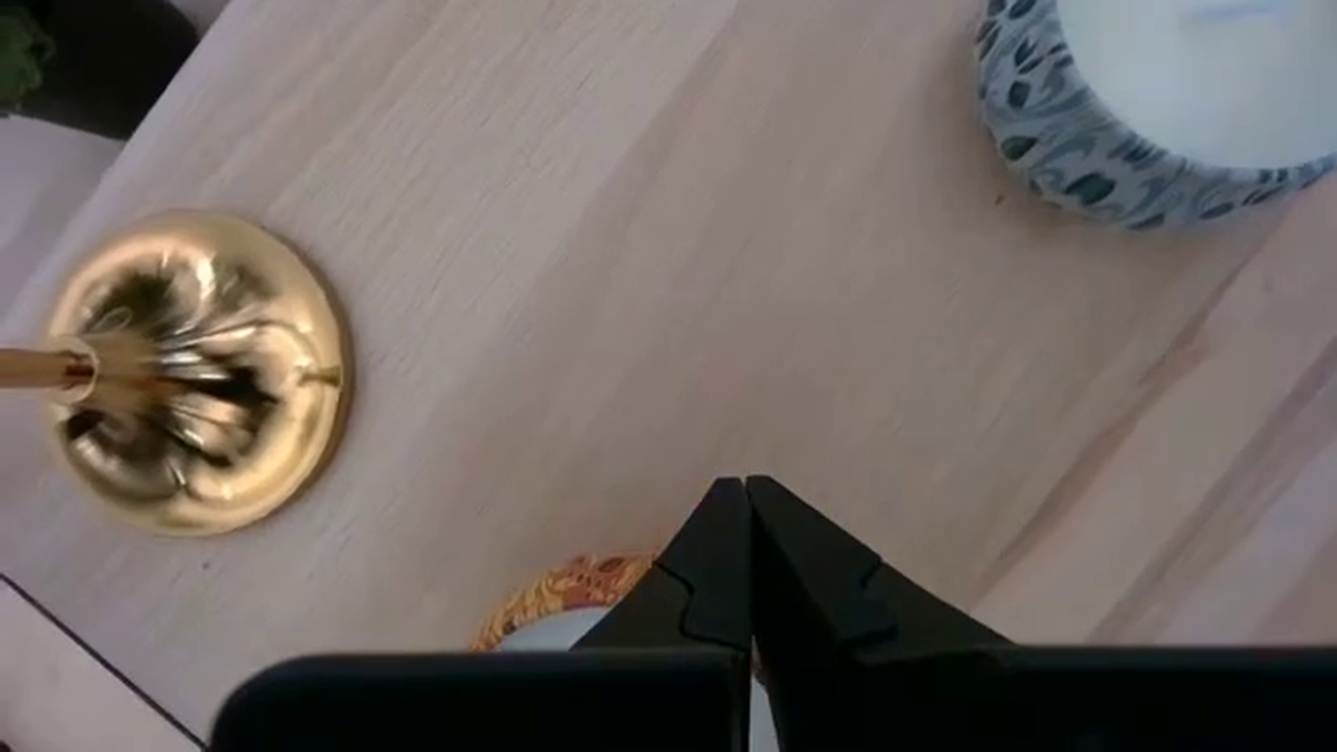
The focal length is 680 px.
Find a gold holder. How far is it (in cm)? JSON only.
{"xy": [197, 368], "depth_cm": 12.7}
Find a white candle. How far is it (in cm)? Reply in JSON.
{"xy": [1208, 72], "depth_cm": 10.2}
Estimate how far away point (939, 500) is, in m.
0.13
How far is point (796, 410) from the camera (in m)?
0.13
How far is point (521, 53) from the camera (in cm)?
13.6
